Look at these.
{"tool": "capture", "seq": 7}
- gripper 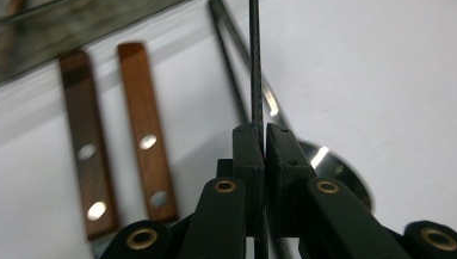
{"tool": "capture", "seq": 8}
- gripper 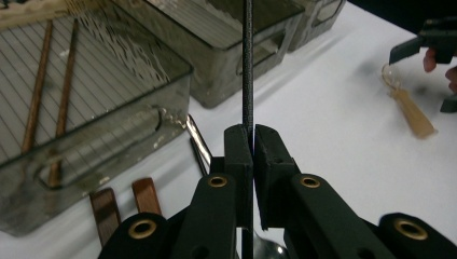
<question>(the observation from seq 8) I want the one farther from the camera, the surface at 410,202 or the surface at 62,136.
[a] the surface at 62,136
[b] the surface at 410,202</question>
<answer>b</answer>
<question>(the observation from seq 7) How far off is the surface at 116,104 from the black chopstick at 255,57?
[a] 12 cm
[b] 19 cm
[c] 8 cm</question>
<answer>c</answer>
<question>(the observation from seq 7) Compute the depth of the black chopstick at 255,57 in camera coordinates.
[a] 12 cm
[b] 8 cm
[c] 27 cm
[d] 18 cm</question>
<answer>a</answer>
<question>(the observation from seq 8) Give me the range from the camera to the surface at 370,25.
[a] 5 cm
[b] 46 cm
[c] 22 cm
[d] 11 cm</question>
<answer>b</answer>
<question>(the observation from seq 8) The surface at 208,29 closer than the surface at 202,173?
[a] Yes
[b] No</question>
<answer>b</answer>
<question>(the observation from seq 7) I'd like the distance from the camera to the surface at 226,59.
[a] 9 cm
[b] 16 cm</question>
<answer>b</answer>
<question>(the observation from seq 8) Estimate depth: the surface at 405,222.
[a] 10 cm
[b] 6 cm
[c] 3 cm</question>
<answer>b</answer>
